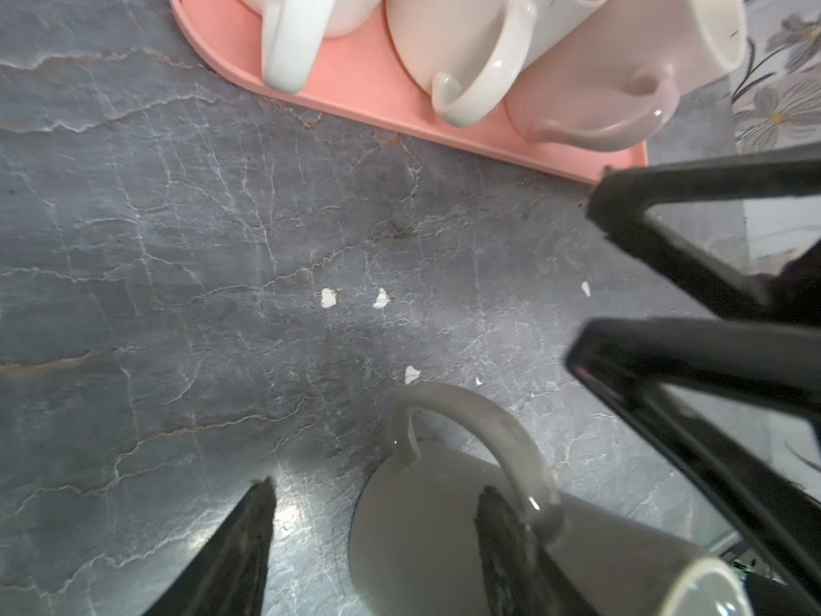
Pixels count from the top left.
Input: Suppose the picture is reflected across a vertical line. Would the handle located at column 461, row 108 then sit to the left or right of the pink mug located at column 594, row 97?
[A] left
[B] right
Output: B
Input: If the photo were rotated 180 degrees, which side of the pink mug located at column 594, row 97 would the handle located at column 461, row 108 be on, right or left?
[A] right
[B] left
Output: A
